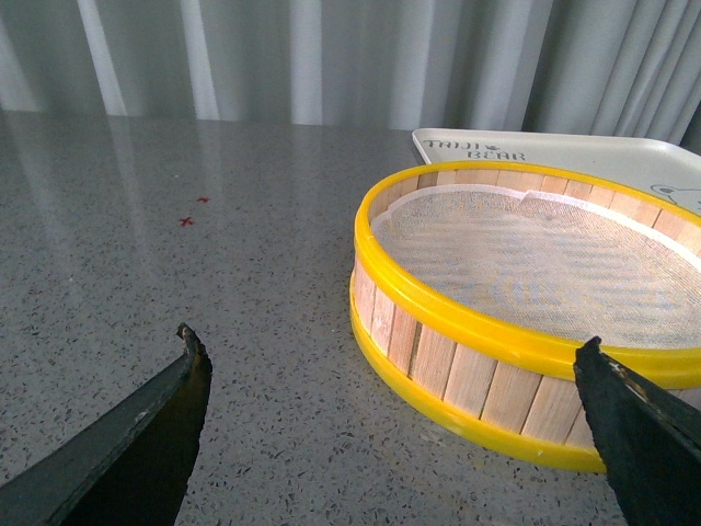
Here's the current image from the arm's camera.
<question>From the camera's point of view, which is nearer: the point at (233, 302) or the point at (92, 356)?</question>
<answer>point at (92, 356)</answer>
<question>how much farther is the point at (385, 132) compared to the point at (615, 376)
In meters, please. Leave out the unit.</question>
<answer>0.592</answer>
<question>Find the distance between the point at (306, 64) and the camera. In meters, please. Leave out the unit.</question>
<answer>0.633</answer>
